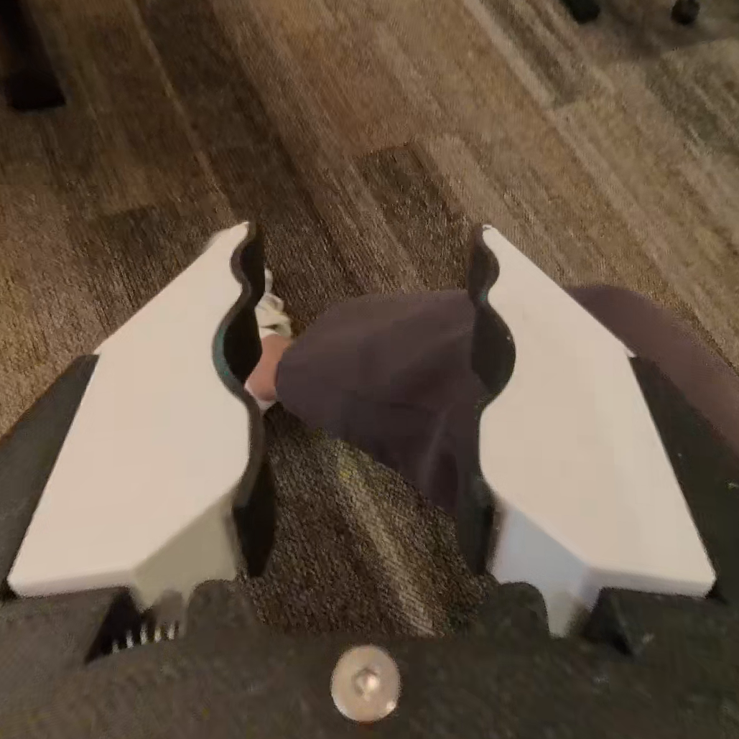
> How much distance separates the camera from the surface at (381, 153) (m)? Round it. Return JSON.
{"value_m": 1.07}
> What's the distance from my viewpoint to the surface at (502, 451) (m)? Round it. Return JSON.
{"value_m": 0.08}
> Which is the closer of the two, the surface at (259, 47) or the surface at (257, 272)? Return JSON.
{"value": "surface at (257, 272)"}
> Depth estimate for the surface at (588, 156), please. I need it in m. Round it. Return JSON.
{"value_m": 1.22}
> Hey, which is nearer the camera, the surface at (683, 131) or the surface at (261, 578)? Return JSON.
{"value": "surface at (261, 578)"}
